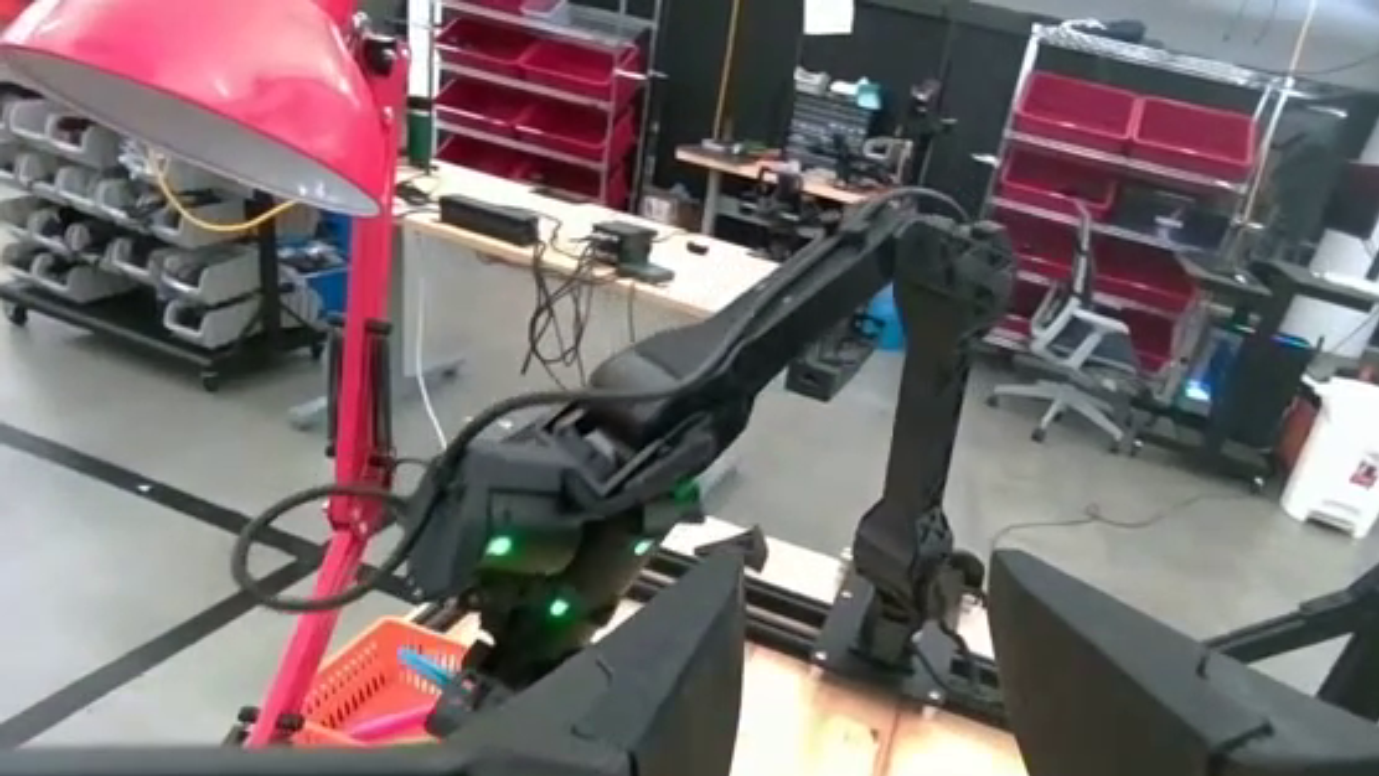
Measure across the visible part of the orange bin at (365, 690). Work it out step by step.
True size ≈ 6.4 cm
Opposite edges: (342, 649), (394, 712)
Size in pixels = √((394 - 342)² + (712 - 649)²) = 82 px
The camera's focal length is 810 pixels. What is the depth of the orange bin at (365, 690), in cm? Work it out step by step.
Depth = focal length × true size / size in pixels = 810 × 6.4 / 82 = 63.2 cm
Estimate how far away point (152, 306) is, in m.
2.81
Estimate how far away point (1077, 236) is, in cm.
447.2
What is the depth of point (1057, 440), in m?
4.04
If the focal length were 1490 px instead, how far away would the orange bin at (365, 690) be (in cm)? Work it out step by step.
Depth = focal length × true size / size in pixels = 1490 × 6.4 / 82 = 116.3 cm
